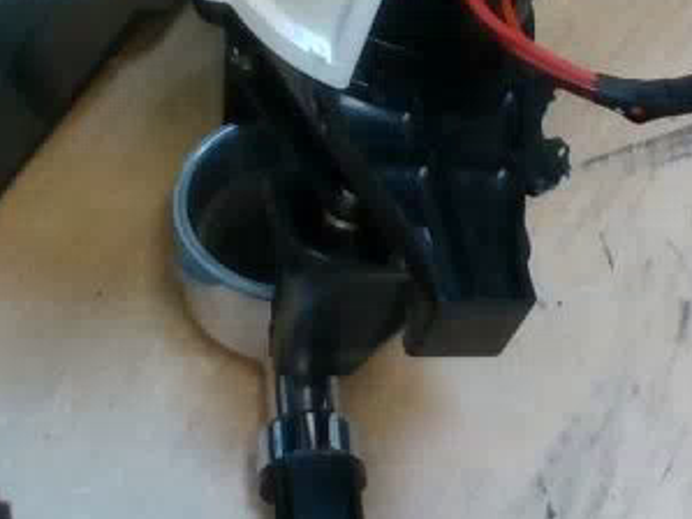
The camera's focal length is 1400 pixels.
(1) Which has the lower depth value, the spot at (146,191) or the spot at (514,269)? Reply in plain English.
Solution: Looking at the spot at (146,191) and the spot at (514,269), what sits nearer the lens is the spot at (514,269).
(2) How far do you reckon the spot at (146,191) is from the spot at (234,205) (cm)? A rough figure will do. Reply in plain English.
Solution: The direct distance between the spot at (146,191) and the spot at (234,205) works out to 5 cm.
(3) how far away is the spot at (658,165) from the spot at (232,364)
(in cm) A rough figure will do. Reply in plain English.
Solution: The spot at (232,364) and the spot at (658,165) sit about 14 cm from each other.
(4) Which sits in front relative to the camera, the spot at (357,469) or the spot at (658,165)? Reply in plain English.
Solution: Of the spot at (357,469) and the spot at (658,165), the camera is closer to the spot at (357,469).
